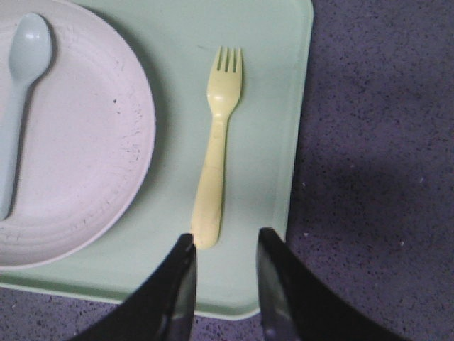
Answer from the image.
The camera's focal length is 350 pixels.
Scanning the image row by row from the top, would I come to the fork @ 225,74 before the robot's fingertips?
Yes.

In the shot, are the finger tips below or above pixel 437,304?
Above.

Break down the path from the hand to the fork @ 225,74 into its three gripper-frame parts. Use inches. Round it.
0 left, 2 up and 7 forward

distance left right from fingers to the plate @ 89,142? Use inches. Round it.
4 left

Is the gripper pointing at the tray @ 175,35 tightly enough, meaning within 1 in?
No.

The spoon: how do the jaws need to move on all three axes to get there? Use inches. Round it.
6 left, 2 up and 7 forward

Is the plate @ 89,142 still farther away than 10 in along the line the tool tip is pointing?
No.

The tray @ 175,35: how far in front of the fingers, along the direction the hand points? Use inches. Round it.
8

